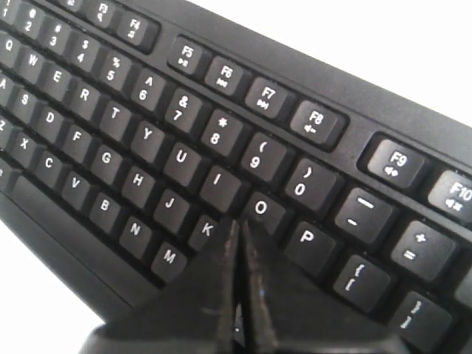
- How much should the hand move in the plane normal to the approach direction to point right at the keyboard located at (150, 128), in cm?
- Left 3.7 cm / up 3.3 cm
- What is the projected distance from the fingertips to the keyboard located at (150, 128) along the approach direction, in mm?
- 47 mm
